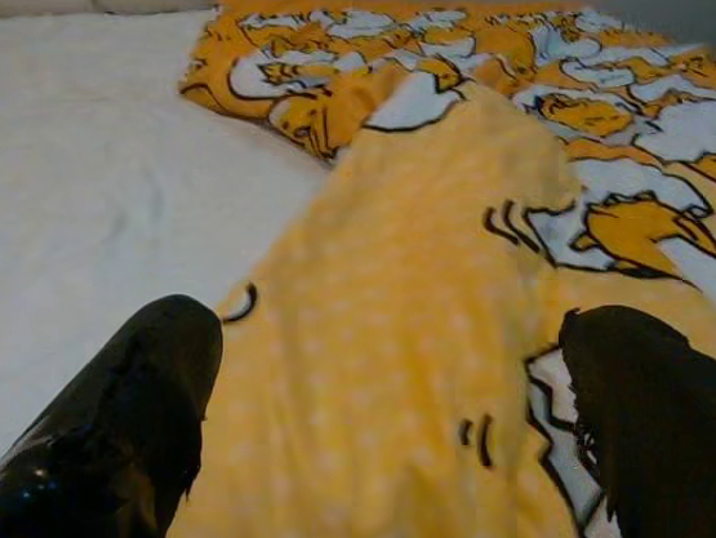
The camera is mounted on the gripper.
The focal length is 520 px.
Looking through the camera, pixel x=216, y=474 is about 27.5 cm away.
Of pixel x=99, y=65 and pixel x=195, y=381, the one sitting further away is pixel x=99, y=65.
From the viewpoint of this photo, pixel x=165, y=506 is 7.4 cm away.
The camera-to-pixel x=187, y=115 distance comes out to 68.3 cm.
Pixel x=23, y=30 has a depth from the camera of 99.8 cm.
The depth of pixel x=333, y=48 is 90.2 cm.
